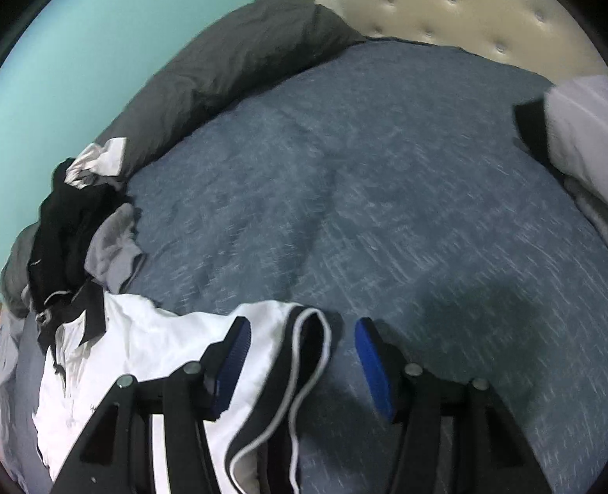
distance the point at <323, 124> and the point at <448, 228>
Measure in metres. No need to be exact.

The real-world distance between the point at <323, 124> and the point at <448, 228> is approximately 0.21 m.

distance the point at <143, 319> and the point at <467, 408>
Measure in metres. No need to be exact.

The real-world distance between the point at <143, 319> and the point at <467, 408> is approximately 0.24 m.

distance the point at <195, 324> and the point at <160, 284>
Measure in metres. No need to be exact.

The real-world distance between the point at <195, 324> and the point at <160, 284> is approximately 0.09 m.

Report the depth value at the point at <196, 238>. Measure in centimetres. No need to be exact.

The estimated depth of the point at <196, 238> from the camera is 24 cm.

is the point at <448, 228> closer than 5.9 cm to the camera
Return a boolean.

false

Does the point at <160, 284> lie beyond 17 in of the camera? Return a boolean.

false

